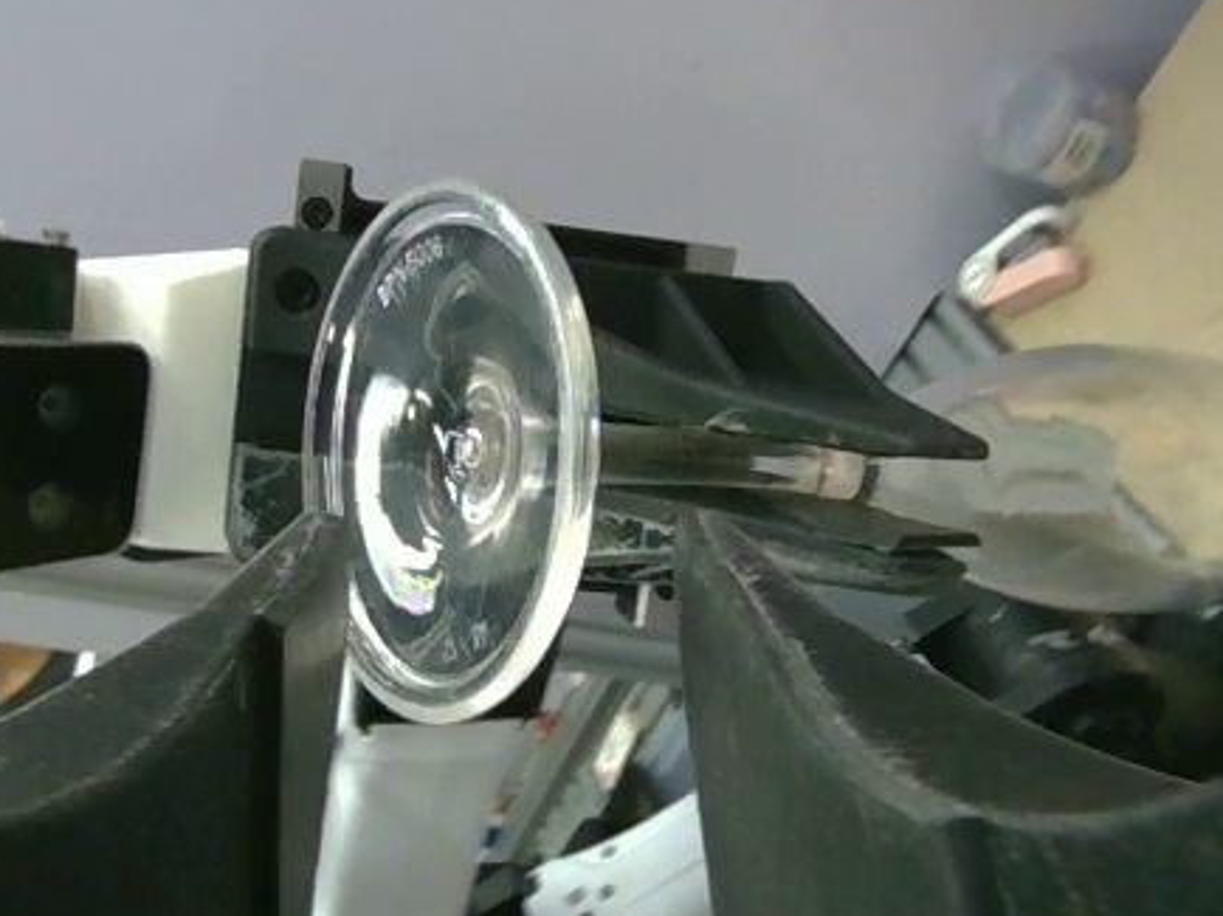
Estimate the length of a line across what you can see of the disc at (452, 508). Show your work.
Real size ≈ 7.1 cm
Endpoints: (452, 184), (452, 720)
Size in the image = 720 - 184 = 536 px
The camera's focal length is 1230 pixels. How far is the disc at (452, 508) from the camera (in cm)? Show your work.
Distance from the camera = focal length · real size / size in the image = 1230 · 7.1 / 536 = 16.3 cm
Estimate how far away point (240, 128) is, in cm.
58.7
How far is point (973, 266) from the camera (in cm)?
68.1
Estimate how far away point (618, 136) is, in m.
0.629
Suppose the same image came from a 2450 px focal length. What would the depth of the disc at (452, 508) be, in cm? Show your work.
Distance from the camera = focal length · real size / size in the image = 2450 · 7.1 / 536 = 32.5 cm
